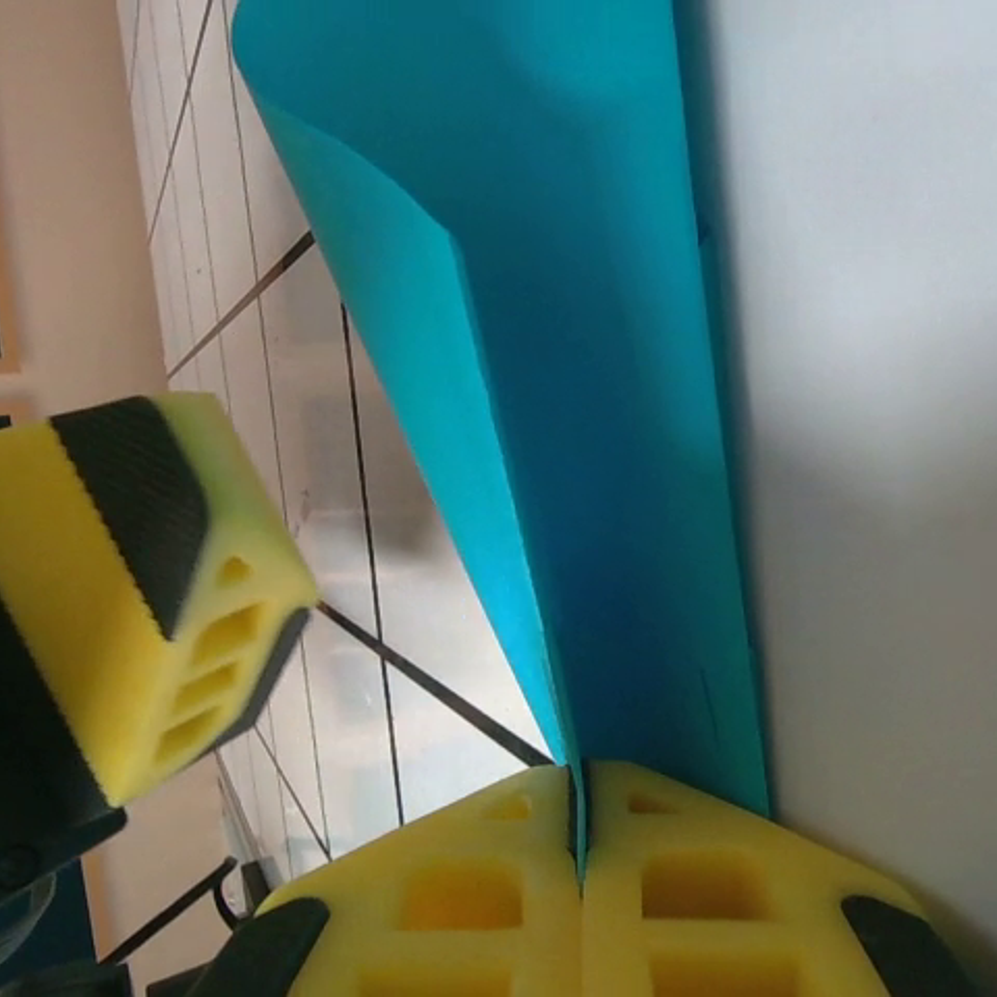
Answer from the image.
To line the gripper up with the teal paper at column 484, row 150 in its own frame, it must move 2.7in up.
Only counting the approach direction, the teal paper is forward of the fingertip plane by 0.9in.
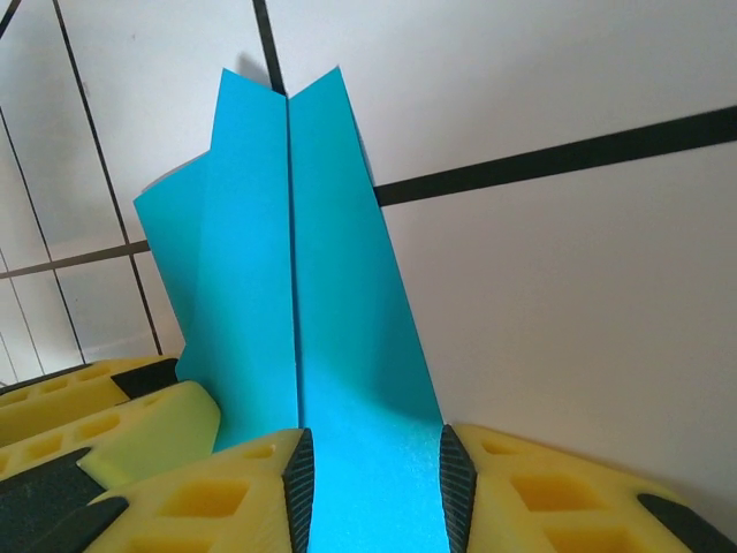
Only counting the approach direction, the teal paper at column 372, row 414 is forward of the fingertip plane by 0.5in.
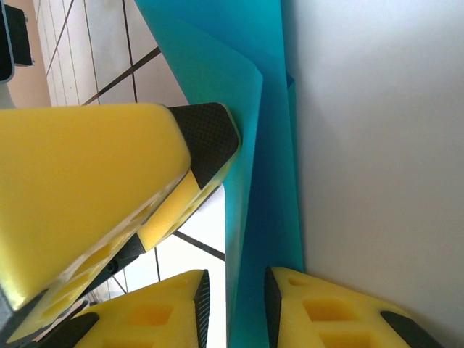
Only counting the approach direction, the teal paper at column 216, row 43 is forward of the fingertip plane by 1.2in.
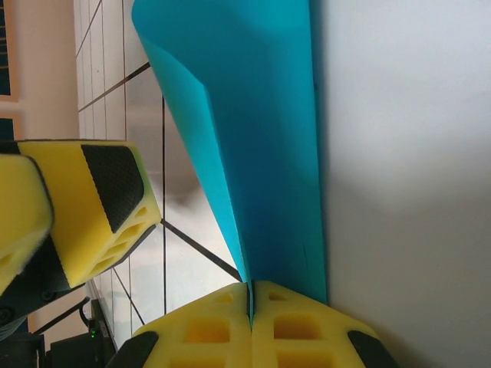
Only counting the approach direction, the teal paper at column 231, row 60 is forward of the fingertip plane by 0.7in.
